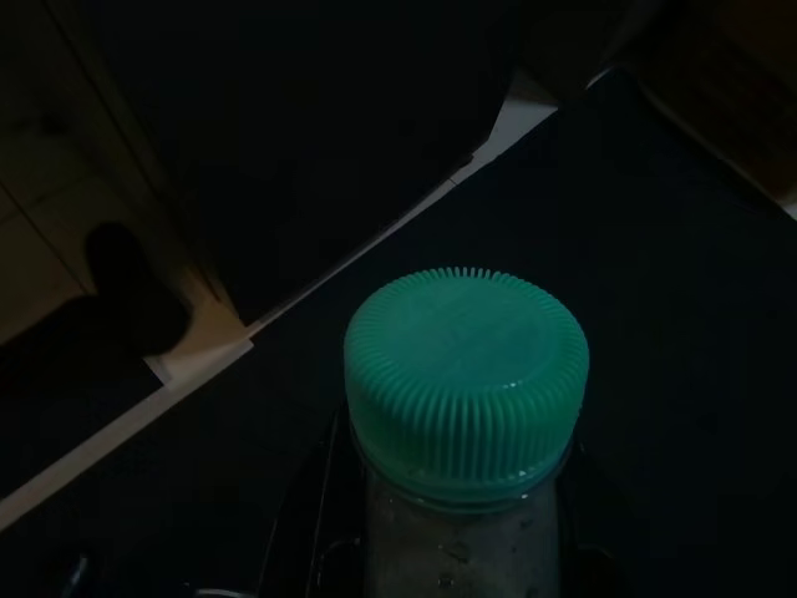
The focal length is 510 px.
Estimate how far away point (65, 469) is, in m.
0.517
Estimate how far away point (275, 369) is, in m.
0.576
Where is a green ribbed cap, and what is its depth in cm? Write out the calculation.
Pixel: (468, 360)
Edge pixels: (346, 364), (579, 407)
Size in the image = sqrt((579 - 346)^2 + (407 - 364)^2) = 237 px
True size: about 3.2 cm
Depth = focal length * true size / size in the image = 510 * 3.2 / 237 = 6.9 cm
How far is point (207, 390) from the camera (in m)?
0.562
